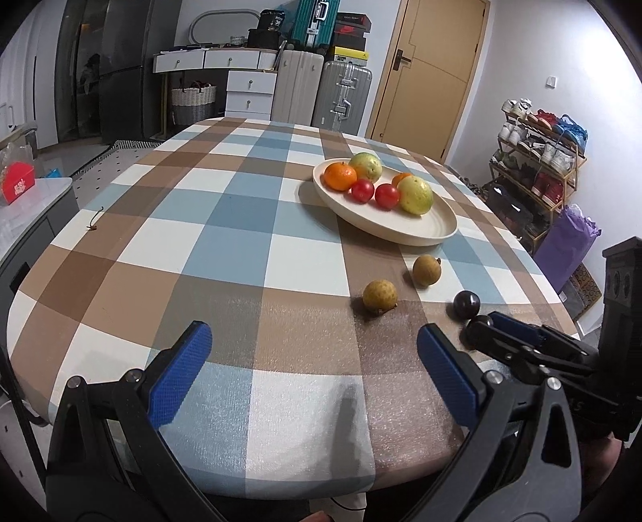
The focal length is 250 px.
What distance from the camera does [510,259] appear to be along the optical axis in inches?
11.96

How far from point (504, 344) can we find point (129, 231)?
32.3 centimetres

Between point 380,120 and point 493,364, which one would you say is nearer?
point 493,364

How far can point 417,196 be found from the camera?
0.937 feet

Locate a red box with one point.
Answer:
(16, 187)

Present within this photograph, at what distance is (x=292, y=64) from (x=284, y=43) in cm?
20.4

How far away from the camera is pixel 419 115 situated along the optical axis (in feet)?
6.724

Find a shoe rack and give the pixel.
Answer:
[538, 161]

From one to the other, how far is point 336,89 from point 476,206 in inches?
57.53

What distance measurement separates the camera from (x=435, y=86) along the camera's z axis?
5.981ft

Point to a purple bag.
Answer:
(566, 245)

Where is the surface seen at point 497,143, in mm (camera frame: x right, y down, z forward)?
(1666, -982, 1619)

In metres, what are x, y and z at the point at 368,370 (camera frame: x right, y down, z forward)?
(0.035, 0.075, 0.143)

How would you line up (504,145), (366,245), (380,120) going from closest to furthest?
1. (366,245)
2. (504,145)
3. (380,120)

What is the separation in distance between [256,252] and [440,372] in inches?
6.51

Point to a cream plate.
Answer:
(433, 233)

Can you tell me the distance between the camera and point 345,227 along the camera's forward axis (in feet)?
0.860

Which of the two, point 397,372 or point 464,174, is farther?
point 464,174

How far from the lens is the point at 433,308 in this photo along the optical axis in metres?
0.195

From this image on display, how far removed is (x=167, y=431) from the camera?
86 millimetres

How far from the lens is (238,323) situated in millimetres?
151
